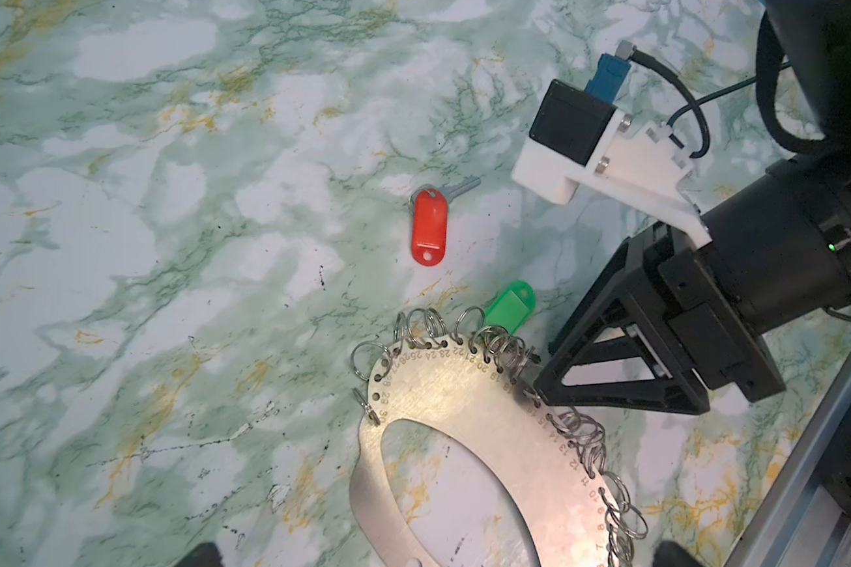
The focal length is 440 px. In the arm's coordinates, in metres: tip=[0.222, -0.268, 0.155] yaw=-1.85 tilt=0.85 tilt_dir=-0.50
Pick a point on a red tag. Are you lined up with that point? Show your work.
Red tag: pixel (431, 204)
Spot straight below the gripper: (359, 522)
Gap right in the image ~ 0.035 m
Gap up in the image ~ 0.173 m
Image right, in the arm's axes = (cos(yaw), sin(yaw)) = (cos(-1.85), sin(-1.85)) = (-0.276, -0.961)
Image up, in the arm's axes = (-sin(yaw), cos(yaw)) = (0.961, -0.276)
Move = gap right * image right + gap up * image up = 0.035 * (-0.276, -0.961) + 0.173 * (0.961, -0.276) = (0.157, -0.081) m
Target = tip + move = (0.222, -0.268) + (0.157, -0.081) = (0.379, -0.349) m
Distance to move = sqrt(0.157**2 + (-0.081)**2) = 0.177 m
Lined up (within 0.02 m)? 0.177 >= 0.02, so no
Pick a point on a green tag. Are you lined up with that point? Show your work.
Green tag: pixel (513, 304)
Spot straight below the gripper: (359, 522)
Gap right in the image ~ 0.090 m
Gap up in the image ~ 0.117 m
Image right, in the arm's axes = (cos(yaw), sin(yaw)) = (cos(-1.85), sin(-1.85)) = (-0.276, -0.961)
Image up, in the arm's axes = (-sin(yaw), cos(yaw)) = (0.961, -0.276)
Move = gap right * image right + gap up * image up = 0.090 * (-0.276, -0.961) + 0.117 * (0.961, -0.276) = (0.088, -0.119) m
Target = tip + move = (0.222, -0.268) + (0.088, -0.119) = (0.310, -0.387) m
Distance to move = sqrt(0.088**2 + (-0.119)**2) = 0.148 m
Lined up (within 0.02 m)? 0.148 >= 0.02, so no
